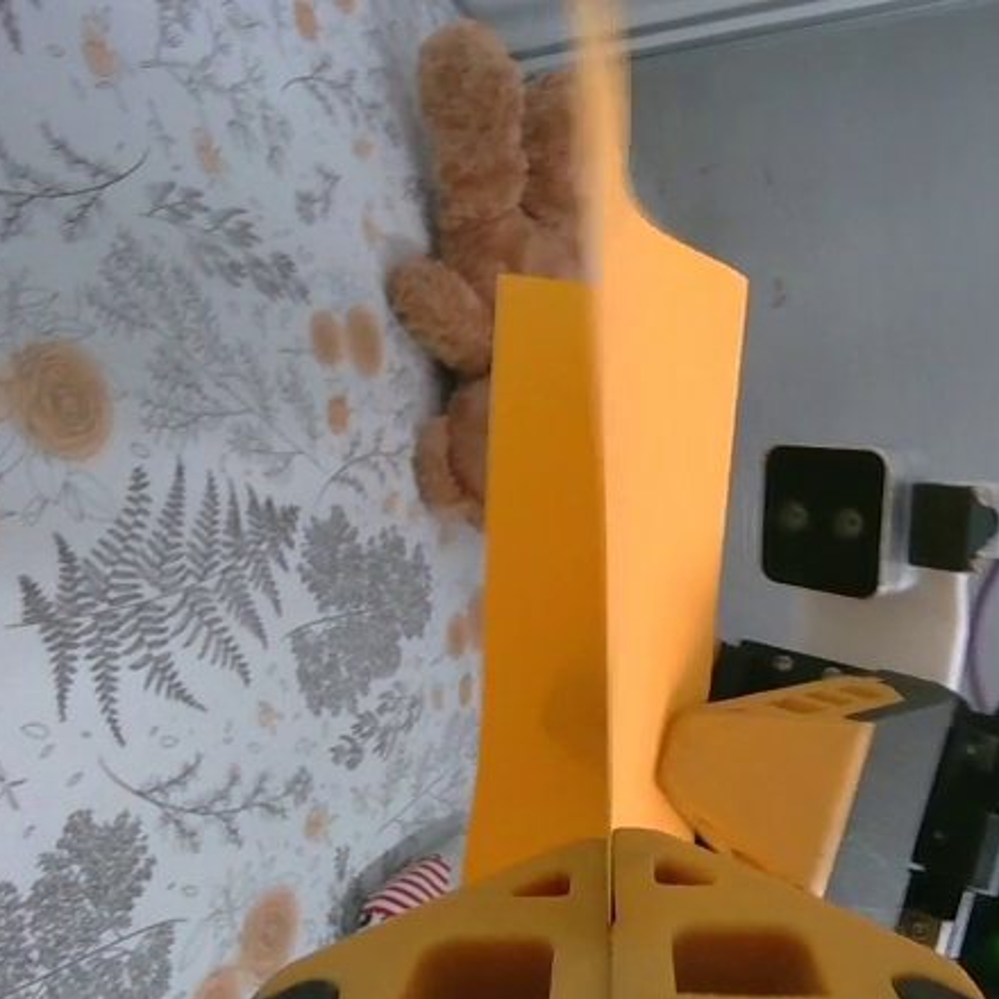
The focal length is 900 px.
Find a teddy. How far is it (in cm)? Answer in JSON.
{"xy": [500, 130], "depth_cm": 54.7}
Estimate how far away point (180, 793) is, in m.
0.339
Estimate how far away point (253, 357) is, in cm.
39.9
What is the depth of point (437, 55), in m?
0.522
